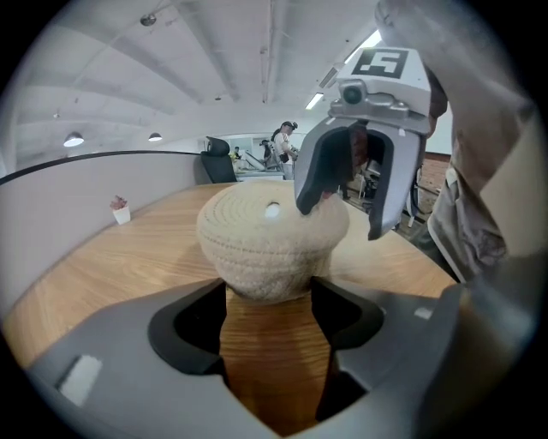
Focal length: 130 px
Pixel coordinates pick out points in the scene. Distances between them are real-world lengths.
The segment joining point [176, 179] and point [178, 183] has a length of 3.1 centimeters.
A string stretched from point [230, 131] to point [178, 131] would measure 246.6 centimeters.
The depth of point [178, 131] is 440.7 centimeters.
In terms of distance to the camera, between point [350, 150] and point [238, 172] the larger belongs to point [238, 172].
Of the two, point [230, 131] and point [372, 249], the farther is point [230, 131].
Point [238, 172] and point [372, 249] sit about 165.6 centimeters from each other.
The range from the camera to point [178, 183] is 71.5 centimeters.
